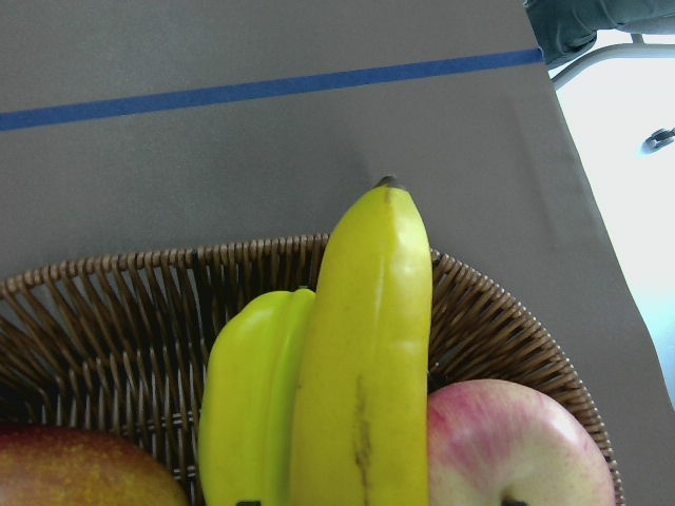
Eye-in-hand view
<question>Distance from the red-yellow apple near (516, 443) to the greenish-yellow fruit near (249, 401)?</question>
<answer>About 9.2 cm apart.</answer>
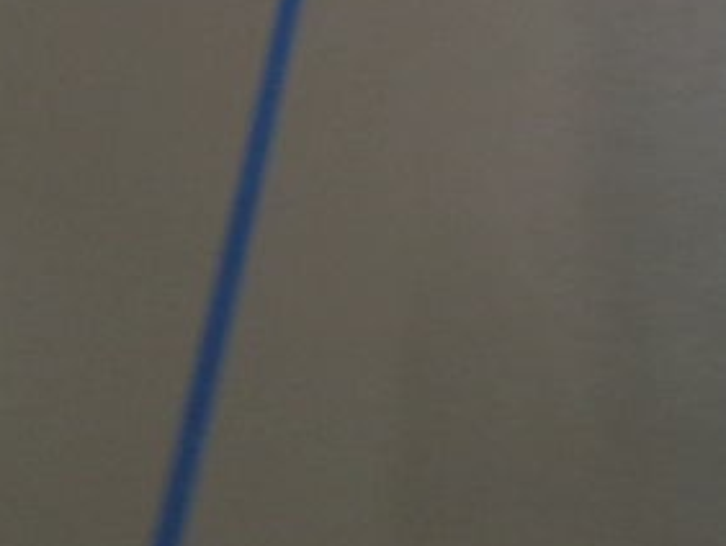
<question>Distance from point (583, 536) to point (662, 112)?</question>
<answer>About 13.9 cm apart.</answer>
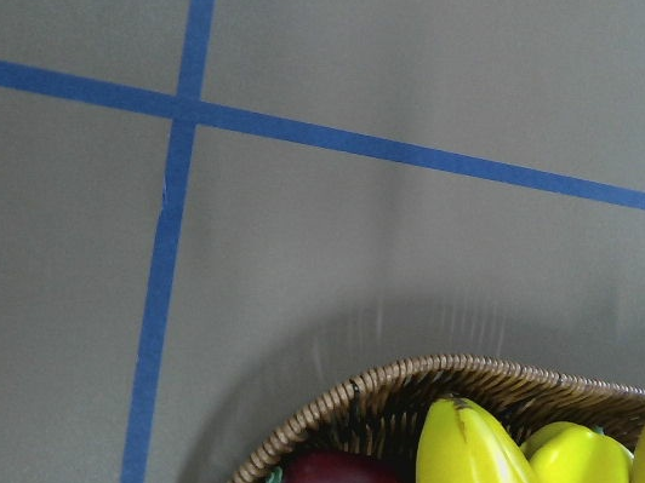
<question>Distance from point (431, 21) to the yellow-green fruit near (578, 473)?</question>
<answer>About 22.8 cm apart.</answer>
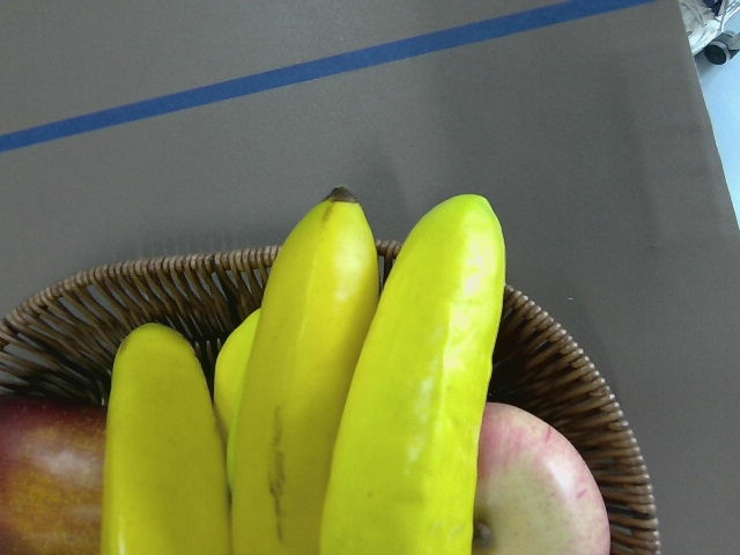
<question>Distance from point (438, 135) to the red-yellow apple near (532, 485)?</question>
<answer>About 16.8 cm apart.</answer>
